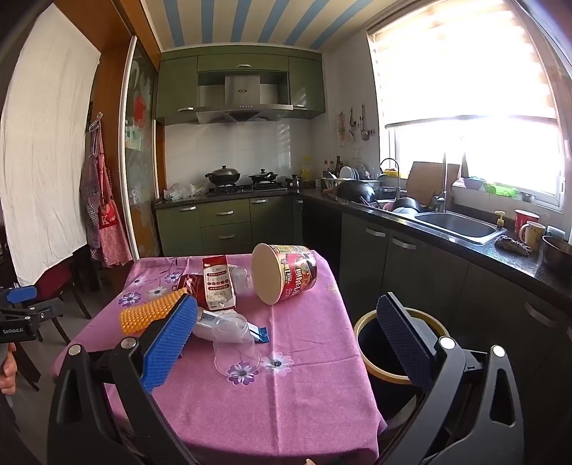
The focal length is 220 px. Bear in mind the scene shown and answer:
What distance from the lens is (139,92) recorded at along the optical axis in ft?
3.94

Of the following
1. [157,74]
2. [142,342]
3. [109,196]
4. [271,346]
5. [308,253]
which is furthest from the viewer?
[157,74]

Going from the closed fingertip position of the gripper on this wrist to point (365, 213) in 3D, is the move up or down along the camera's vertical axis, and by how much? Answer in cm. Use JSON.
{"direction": "up", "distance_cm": 14.7}

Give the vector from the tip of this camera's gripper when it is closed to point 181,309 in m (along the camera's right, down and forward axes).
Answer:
(-0.052, 0.000, -0.031)

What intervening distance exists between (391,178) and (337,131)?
897mm

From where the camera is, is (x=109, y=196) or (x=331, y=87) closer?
(x=109, y=196)

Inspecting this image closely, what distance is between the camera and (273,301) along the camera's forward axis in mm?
434

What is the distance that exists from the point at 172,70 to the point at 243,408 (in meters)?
2.47

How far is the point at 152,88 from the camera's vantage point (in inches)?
57.34

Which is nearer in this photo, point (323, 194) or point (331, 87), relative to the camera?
point (323, 194)

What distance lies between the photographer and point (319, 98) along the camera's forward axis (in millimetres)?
1974

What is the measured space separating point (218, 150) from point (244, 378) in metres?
2.30

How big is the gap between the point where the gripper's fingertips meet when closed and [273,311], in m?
0.33

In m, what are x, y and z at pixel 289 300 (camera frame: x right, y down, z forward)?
(0.013, 0.141, 0.476)

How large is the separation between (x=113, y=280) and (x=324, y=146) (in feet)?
7.70

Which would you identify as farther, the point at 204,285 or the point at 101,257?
the point at 101,257

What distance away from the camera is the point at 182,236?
1.83 metres

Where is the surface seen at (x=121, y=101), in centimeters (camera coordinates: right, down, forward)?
(-103.8, -86.2, 91.7)

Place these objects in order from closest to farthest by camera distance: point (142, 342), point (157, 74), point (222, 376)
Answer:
point (142, 342), point (222, 376), point (157, 74)

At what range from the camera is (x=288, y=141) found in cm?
235.3

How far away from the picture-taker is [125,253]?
1.19 metres

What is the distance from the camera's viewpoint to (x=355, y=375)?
0.27 meters

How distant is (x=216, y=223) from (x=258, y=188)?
0.53 m

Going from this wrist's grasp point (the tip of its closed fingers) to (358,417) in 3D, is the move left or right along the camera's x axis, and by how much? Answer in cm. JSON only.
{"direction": "right", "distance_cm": 9.3}

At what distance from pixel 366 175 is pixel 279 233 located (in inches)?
37.46

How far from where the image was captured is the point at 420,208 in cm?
100.4

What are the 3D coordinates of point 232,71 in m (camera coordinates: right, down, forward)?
(-0.504, -1.620, 1.673)
